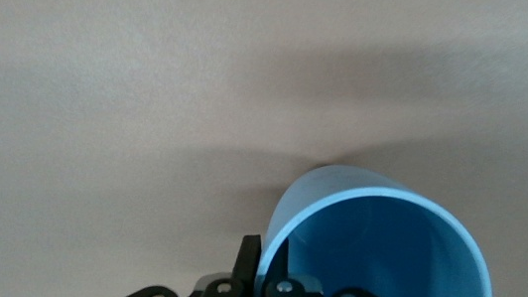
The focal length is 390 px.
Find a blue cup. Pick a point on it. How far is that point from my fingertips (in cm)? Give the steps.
Where the fingertips would meet: at (263, 274), depth ≈ 16.4 cm
Blue cup: at (360, 230), depth ≈ 22.5 cm
Ahead = object depth - fingertip depth = 22.5 - 16.4 = 6.1 cm
Right of the fingertips ≈ 5.3 cm
Down from the fingertips ≈ -0.2 cm
Straight-line distance = √(ahead² + right² + down²) = √(6.1² + 5.3² + (-0.2)²) = 8.1 cm
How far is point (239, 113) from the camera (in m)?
0.221
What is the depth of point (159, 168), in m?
0.225
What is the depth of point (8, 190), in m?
0.226
